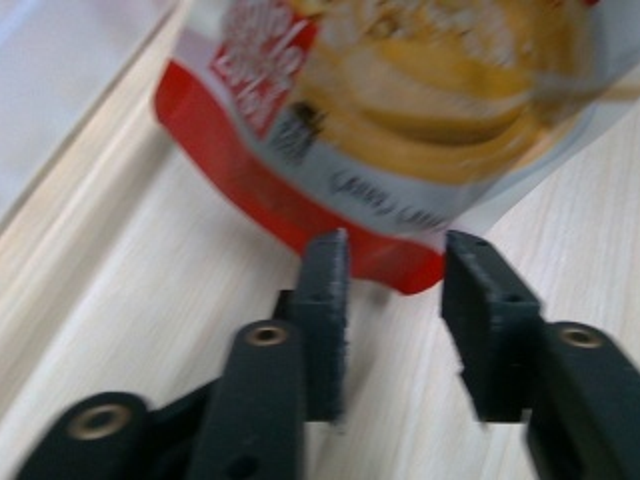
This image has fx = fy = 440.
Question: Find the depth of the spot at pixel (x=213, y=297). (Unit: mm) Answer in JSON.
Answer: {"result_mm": 138}

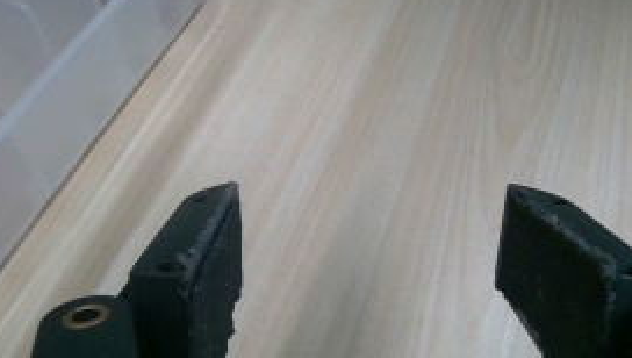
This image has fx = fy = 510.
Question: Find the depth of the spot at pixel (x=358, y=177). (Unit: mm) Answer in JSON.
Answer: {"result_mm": 196}

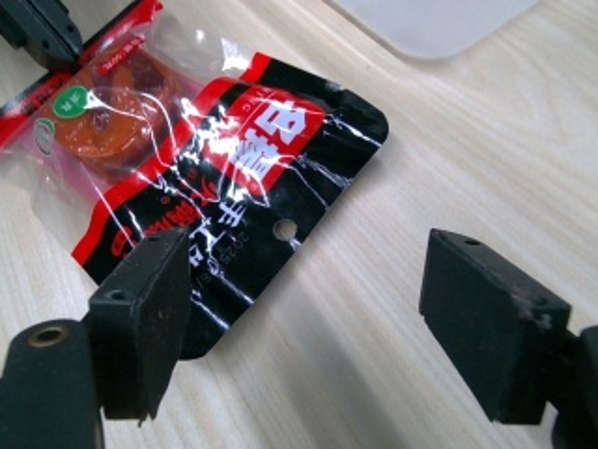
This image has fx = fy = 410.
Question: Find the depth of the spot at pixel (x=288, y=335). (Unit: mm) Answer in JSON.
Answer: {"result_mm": 138}

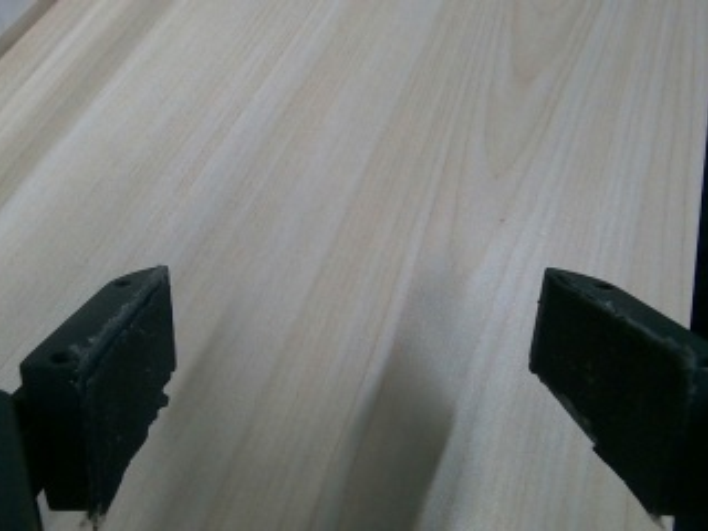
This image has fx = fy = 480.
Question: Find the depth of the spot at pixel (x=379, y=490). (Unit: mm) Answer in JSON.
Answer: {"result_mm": 115}

